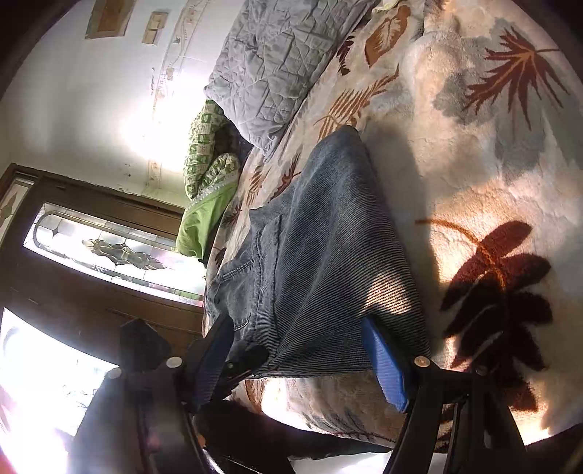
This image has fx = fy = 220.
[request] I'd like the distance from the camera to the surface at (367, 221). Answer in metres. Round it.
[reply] Estimated at 0.12 m.
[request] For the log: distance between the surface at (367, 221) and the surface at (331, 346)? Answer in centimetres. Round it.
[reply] Estimated: 8 cm.
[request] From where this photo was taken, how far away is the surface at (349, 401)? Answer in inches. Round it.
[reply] 5 in or so.
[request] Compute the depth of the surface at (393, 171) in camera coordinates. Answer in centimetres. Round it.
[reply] About 14 cm from the camera.
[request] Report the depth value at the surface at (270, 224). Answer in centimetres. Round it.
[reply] The surface at (270, 224) sits about 26 cm away.
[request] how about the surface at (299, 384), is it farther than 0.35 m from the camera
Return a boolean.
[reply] False
